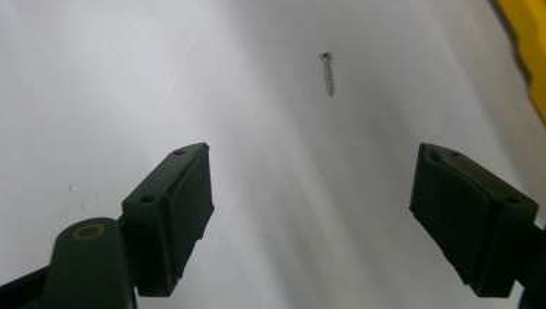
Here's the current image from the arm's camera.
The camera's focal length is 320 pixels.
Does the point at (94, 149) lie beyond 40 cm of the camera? no
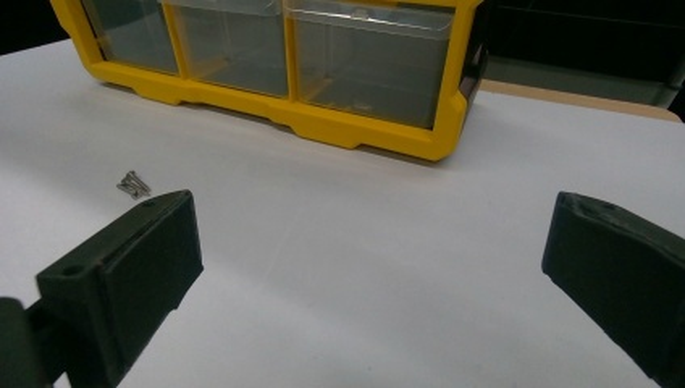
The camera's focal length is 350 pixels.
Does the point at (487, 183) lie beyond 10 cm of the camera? yes
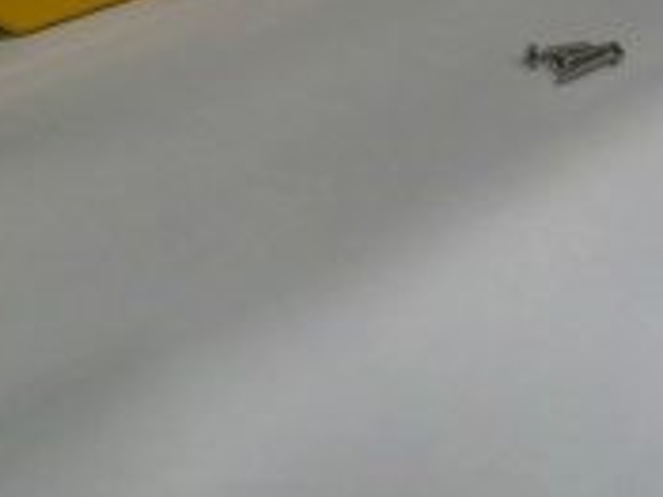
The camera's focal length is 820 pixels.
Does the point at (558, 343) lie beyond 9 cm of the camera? yes
